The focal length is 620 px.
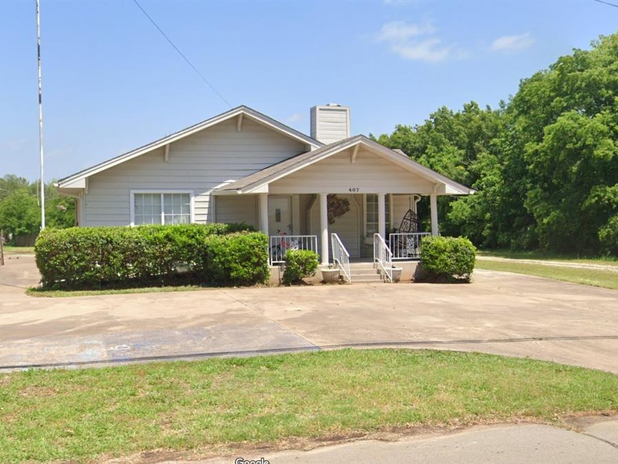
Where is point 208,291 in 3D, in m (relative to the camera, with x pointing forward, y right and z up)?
(14.93, -2.45, -1.45)

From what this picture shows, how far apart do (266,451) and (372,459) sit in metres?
0.85

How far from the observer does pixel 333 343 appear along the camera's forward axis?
28.7 feet

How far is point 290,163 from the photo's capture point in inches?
699

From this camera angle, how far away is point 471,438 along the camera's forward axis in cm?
530

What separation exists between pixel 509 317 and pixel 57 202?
55.8 metres

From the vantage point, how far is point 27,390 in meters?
6.24

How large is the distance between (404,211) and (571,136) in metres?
15.2

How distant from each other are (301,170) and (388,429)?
40.6 feet

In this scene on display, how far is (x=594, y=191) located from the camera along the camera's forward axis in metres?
31.4

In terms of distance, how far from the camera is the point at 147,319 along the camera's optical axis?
10.7 meters

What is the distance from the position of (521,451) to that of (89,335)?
6.52 meters

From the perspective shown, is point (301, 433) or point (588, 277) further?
point (588, 277)

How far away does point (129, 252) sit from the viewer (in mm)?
15628

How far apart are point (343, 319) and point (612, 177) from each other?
2681 cm

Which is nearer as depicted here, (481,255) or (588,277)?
(588,277)

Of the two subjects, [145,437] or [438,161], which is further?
[438,161]

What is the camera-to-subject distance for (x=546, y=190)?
123 feet

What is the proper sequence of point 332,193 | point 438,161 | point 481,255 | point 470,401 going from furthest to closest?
point 438,161 > point 481,255 > point 332,193 > point 470,401

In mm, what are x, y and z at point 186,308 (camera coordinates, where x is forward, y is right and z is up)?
(11935, -2387, -1492)

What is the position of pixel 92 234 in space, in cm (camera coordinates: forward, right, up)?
(1537, -541, -5)

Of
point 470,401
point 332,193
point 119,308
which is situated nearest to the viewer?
point 470,401

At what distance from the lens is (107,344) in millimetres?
8505
